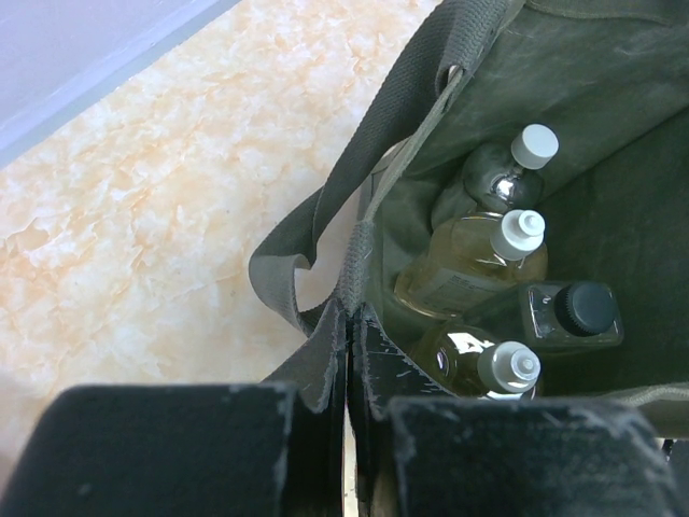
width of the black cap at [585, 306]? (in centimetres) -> 3.6 centimetres
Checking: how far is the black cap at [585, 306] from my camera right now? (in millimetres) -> 258 millimetres
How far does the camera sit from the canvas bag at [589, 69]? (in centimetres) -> 29.3 centimetres
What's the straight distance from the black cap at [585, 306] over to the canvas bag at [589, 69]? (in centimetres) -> 16.8 centimetres
